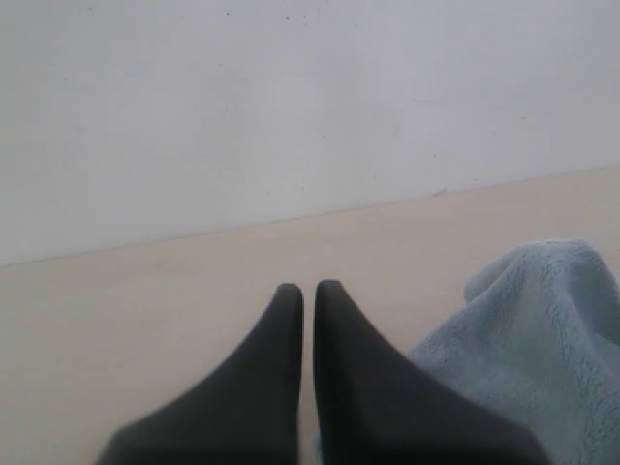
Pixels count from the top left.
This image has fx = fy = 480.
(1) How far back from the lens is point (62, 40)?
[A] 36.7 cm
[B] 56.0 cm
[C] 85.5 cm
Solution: [B] 56.0 cm
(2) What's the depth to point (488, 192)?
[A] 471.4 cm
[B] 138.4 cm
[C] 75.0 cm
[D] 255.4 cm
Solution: [C] 75.0 cm
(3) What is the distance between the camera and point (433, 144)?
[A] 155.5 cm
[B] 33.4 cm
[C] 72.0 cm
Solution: [C] 72.0 cm
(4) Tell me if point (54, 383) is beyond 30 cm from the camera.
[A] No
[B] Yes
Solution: [B] Yes
